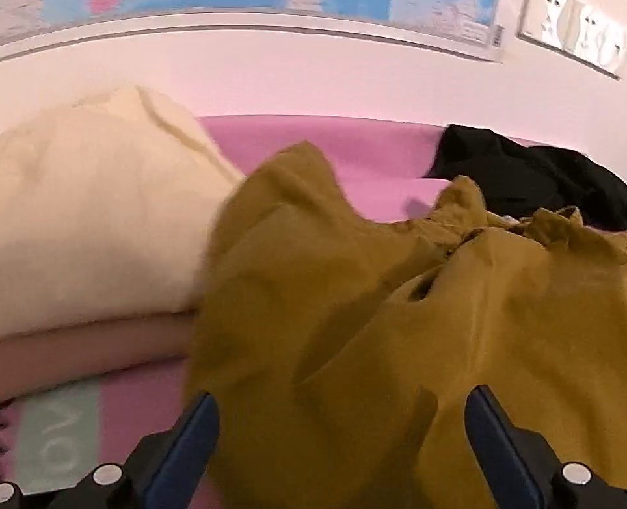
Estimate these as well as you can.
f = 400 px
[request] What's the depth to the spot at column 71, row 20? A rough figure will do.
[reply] 268 millimeters
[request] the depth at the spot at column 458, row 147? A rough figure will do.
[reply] 424 millimeters
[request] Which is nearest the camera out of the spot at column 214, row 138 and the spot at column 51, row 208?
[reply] the spot at column 51, row 208
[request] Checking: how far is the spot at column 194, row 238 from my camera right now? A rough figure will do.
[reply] 221 millimeters
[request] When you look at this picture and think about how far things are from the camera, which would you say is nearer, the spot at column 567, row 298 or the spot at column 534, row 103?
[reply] the spot at column 567, row 298
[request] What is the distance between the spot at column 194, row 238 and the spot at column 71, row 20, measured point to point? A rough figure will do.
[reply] 263 millimeters
